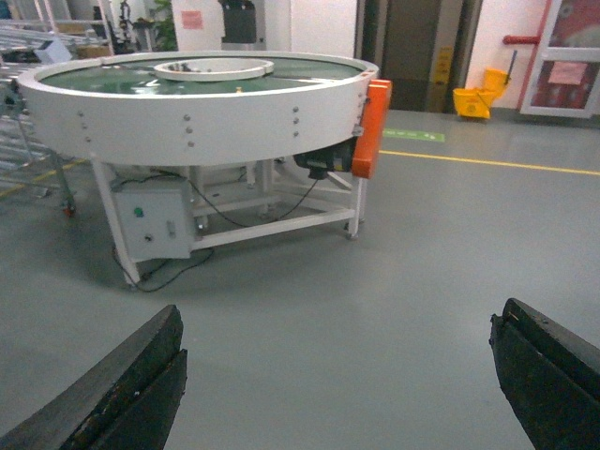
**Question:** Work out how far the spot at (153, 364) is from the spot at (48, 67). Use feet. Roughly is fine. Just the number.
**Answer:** 7

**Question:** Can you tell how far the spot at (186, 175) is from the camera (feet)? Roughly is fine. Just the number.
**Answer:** 5

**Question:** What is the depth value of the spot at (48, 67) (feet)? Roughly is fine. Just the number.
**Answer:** 6

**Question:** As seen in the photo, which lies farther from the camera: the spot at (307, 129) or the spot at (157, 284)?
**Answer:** spot at (157, 284)

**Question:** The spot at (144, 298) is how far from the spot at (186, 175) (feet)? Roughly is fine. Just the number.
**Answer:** 2

